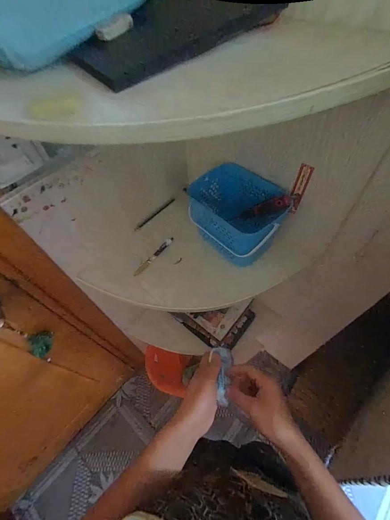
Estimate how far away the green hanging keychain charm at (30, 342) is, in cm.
62.7
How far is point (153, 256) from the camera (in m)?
0.625
